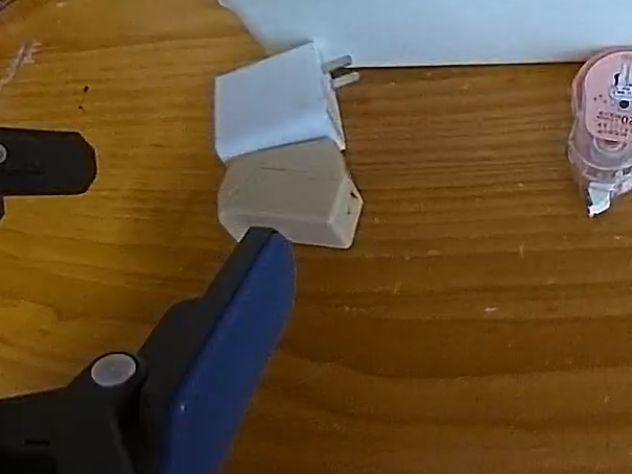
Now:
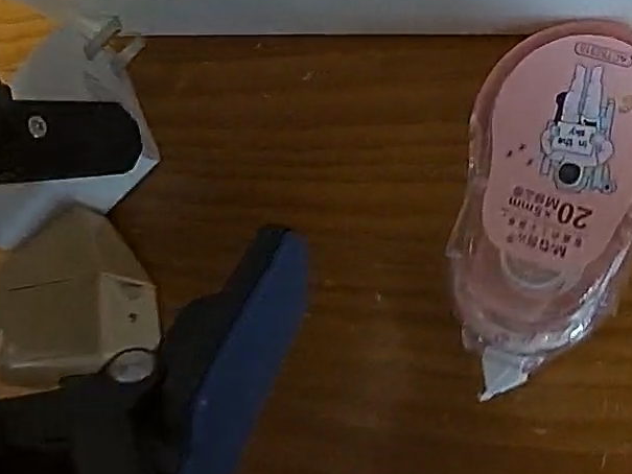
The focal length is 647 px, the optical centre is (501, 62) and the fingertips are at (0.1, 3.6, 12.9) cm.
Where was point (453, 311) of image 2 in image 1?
[571, 174]
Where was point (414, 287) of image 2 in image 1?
[538, 178]
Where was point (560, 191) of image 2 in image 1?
[620, 111]
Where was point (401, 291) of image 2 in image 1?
[530, 181]
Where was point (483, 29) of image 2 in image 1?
[566, 58]
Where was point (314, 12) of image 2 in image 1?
[474, 48]
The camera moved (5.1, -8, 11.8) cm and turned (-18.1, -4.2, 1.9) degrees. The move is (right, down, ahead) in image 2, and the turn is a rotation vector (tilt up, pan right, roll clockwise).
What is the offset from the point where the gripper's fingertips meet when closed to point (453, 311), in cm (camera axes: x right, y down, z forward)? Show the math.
In image 1: (571, 174)
Lens distortion: significant, but it mostly cancels in the depth
Without the rotation = (571, 174) rotated by (18.1, 4.2, -1.9) degrees = (620, -35)
Parallax in y = -35 − 311 = -346 px
Pixels from centre = -35 − 62 = -97 px
Depth = (focal length × move down − pixels from centre × move ahead) / parallax = (647 × (-8) − (-97) × 11.8) / (-346) = (-5176 − (-1144.6)) / (-346) = -4031.4 / (-346) = 11.7 cm
Right of the camera ≈ -0.9 cm
Down from the camera ≈ 4.8 cm
From the fingertips = (right, down, depth) − fingertips = (-0.9, 4.8, 11.7) − (0.1, 3.6, 12.9) = (-1.0, 1.2, -1.2) cm
Would closing now pinch that exact spot? yes
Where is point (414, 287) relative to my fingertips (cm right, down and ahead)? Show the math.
In image 1: (538, 178)
Lens distortion: small
Without the rotation = (538, 178) rotated by (18.1, 4.2, -1.9) degrees = (586, -30)
Parallax in y = -30 − 287 = -317 px
Pixels from centre = -30 − 62 = -92 px
Depth = (focal length × move down − pixels from centre × move ahead) / parallax = (647 × (-8) − (-92) × 11.8) / (-317) = (-5176 − (-1085.6)) / (-317) = -4090.4 / (-317) = 12.9 cm
Right of the camera ≈ -1.8 cm
Down from the camera ≈ 4.7 cm
From the fingertips = (right, down, depth) − fingertips = (-1.8, 4.7, 12.9) − (0.1, 3.6, 12.9) = (-1.9, 1.1, 0.0) cm
Would closing now pinch that exact spot? maybe
